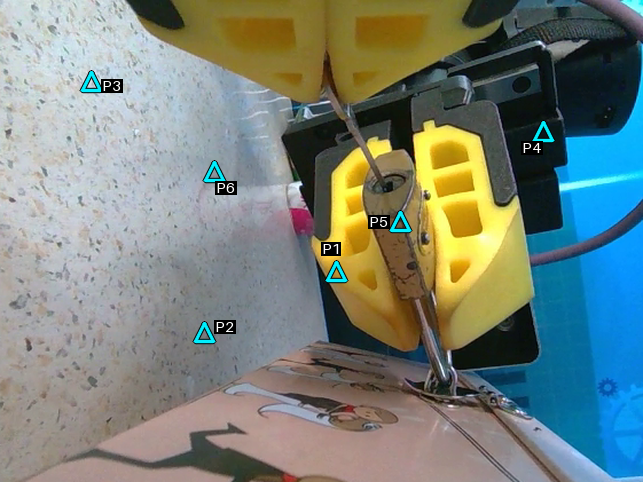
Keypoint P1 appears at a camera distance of 12.1 centimeters.
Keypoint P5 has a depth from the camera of 10.1 centimeters.
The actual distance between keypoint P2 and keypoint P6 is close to 10.8 centimeters.
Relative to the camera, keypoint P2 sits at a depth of 24.1 centimeters.
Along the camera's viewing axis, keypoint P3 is 17.2 centimeters out.
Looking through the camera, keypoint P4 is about 15.3 centimeters away.
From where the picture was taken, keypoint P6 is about 29.2 centimeters away.
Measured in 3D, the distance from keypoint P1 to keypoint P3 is 12.5 centimeters.
